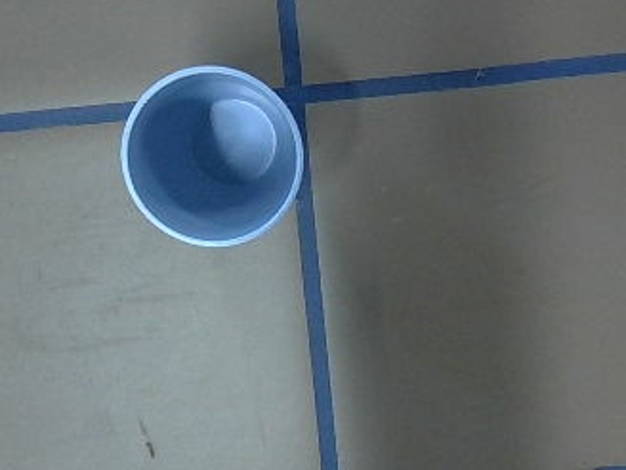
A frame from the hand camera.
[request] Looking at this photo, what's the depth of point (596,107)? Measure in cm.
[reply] 48.4 centimetres
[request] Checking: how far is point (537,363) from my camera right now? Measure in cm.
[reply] 50.8 centimetres
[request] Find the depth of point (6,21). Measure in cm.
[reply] 47.6 centimetres
